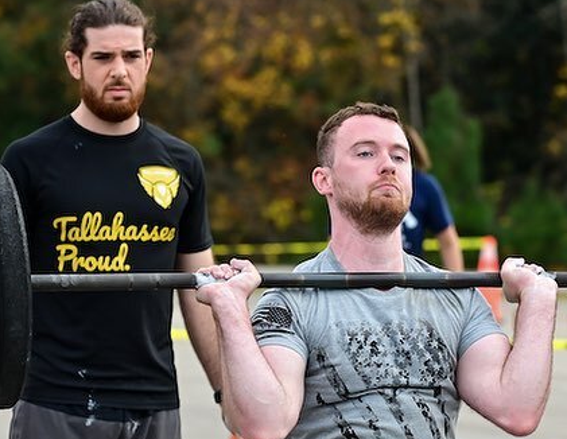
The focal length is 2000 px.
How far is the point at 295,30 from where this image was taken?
38260 millimetres

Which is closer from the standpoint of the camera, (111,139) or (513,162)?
(111,139)

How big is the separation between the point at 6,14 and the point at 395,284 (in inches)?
1571

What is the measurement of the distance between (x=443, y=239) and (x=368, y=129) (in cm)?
579

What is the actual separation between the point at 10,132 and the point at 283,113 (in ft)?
22.4

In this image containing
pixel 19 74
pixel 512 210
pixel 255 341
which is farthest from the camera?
pixel 19 74

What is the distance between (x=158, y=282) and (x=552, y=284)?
892mm

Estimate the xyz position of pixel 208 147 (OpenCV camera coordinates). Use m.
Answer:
(-1.42, -1.36, 37.84)

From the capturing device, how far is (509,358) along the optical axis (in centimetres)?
419

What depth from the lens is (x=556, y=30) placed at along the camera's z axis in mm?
38436

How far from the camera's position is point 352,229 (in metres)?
4.30

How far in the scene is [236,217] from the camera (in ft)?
124

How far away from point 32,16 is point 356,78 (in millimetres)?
7954

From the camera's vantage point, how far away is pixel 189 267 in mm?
5252

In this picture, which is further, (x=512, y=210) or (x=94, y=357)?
(x=512, y=210)

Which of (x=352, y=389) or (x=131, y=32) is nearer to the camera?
(x=352, y=389)

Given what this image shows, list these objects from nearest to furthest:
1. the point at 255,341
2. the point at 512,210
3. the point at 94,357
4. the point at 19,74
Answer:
the point at 255,341
the point at 94,357
the point at 512,210
the point at 19,74

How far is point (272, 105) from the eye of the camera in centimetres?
3828

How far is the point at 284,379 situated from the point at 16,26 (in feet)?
127

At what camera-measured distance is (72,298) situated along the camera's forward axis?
4.98 meters

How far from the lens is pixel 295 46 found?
1500 inches

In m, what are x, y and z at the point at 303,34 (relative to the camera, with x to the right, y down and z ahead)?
(0.39, -3.53, 38.22)

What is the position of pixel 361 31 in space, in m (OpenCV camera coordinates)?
(1.49, -3.59, 38.28)
